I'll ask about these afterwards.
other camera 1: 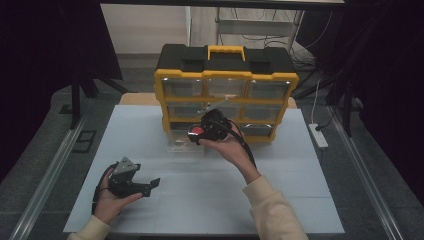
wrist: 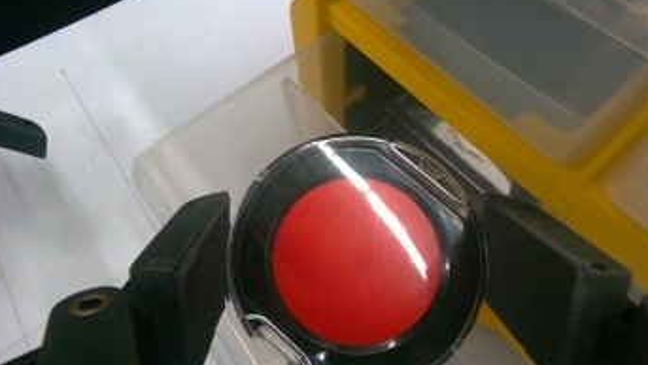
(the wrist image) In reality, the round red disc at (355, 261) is 0.03m wide.
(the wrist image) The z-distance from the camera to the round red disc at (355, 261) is 0.08m.
